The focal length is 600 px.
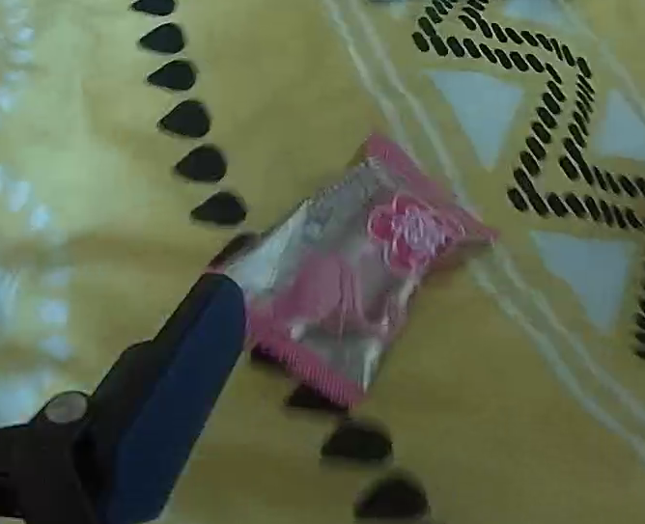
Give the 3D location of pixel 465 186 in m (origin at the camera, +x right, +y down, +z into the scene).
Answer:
(0.049, -0.026, 0.200)

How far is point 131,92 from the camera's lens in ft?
0.66

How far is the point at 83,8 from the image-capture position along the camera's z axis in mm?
211

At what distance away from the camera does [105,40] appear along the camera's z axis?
0.21m

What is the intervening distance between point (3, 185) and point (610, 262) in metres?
0.21

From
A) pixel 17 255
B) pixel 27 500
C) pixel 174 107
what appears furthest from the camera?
pixel 174 107

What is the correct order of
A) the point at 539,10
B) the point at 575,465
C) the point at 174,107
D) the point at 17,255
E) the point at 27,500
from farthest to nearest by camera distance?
the point at 539,10
the point at 174,107
the point at 17,255
the point at 575,465
the point at 27,500

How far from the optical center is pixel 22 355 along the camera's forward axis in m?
0.17

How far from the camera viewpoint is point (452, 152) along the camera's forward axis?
20.4 cm

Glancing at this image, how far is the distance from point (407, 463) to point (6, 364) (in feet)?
0.40

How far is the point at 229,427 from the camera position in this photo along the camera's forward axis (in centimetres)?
16.3

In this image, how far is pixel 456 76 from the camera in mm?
214

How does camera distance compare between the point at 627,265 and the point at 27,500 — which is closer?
the point at 27,500

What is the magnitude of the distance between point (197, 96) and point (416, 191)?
8.5cm

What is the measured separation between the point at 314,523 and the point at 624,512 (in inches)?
3.52

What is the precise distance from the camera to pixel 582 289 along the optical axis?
18.5 centimetres

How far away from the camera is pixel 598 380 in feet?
0.54

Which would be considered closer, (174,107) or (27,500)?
(27,500)

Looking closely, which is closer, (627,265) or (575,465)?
(575,465)

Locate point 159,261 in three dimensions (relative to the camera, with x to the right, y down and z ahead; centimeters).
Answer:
(-5.2, 0.1, 18.3)

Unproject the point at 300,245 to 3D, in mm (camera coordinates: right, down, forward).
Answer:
(-7, -5, 185)

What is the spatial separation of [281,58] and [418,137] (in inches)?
2.35

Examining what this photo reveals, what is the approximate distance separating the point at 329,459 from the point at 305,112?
0.12 metres
